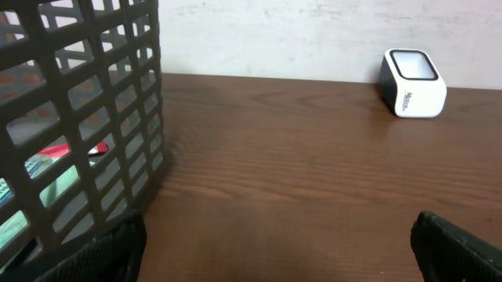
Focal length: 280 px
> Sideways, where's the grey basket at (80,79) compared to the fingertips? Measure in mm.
116 millimetres to the left.
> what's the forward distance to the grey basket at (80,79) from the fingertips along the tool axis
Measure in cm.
9 centimetres.
